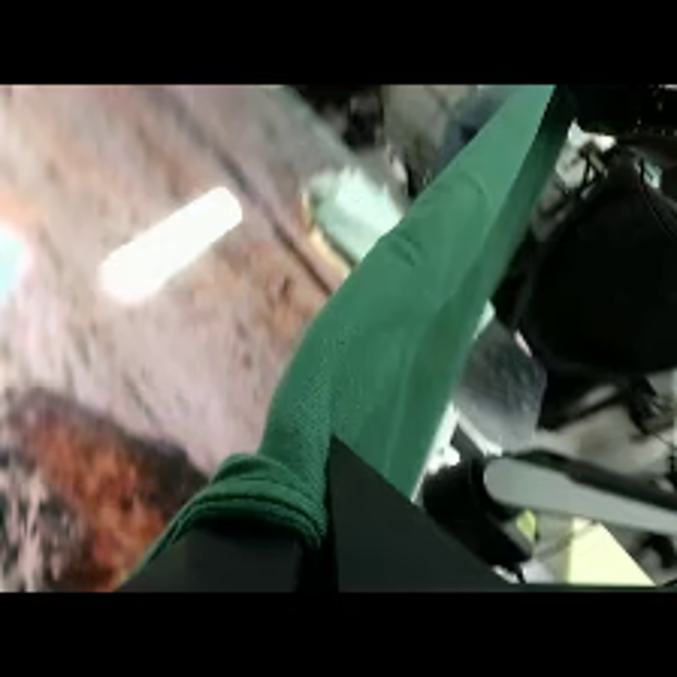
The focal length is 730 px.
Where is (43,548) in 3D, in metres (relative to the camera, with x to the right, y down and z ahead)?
(-0.210, 0.153, 0.560)

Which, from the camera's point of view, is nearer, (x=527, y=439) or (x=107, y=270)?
(x=107, y=270)

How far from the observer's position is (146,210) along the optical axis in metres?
0.843

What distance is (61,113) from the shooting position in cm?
83.5

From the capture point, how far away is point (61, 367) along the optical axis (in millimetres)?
653

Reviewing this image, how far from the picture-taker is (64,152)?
0.805 metres

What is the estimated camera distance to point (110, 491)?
622 millimetres

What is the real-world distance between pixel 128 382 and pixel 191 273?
7.48 inches

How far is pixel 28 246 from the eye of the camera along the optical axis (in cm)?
70.1

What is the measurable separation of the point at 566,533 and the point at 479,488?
0.323 meters

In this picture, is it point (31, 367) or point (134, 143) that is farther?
point (134, 143)

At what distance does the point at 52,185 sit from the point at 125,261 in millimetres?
108

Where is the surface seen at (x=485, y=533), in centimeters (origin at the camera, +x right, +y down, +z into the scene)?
(19.2, 20.7, 82.1)

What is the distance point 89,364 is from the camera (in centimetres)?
67.5

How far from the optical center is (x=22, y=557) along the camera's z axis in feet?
1.796

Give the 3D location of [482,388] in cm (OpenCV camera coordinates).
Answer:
(26.7, 6.1, 116.6)

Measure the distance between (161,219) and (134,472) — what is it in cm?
33.5

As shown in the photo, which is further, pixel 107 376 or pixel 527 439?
pixel 527 439

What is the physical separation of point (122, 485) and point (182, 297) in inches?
9.74

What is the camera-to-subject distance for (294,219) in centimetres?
105.0

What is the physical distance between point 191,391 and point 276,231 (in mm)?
341
